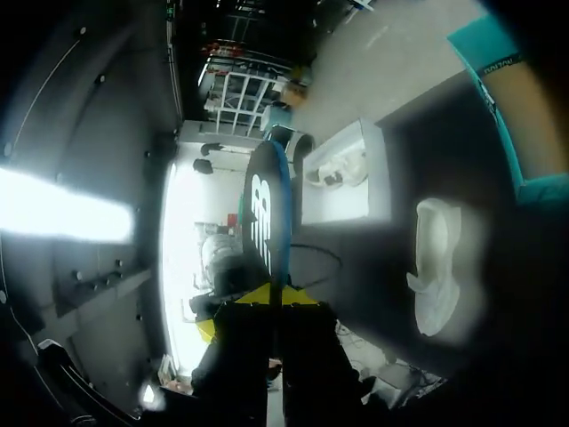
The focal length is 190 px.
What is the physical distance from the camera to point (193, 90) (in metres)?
3.687

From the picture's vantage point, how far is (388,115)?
0.445 meters

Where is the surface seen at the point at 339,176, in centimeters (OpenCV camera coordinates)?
(20.4, -12.8, 60.3)

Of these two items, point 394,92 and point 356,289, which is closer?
point 356,289

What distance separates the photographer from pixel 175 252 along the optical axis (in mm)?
3993

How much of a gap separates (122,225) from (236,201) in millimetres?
2795

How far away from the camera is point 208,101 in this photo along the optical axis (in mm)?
3323

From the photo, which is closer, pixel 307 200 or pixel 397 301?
pixel 397 301

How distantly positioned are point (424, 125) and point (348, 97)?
5.860 ft

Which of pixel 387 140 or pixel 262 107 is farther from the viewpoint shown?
pixel 262 107

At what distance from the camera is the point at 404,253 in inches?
15.49

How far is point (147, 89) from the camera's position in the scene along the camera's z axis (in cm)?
232.4

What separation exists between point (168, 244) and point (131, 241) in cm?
99.0

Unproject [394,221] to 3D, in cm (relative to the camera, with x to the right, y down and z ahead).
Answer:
(31.2, 2.0, 43.9)

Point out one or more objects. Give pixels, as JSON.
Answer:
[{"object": "dark insole", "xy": [264, 213]}, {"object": "white shoe", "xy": [436, 267]}]

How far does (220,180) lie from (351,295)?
432.0 cm

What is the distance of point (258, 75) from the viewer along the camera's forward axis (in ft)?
8.265

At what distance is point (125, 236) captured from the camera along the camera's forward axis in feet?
10.384
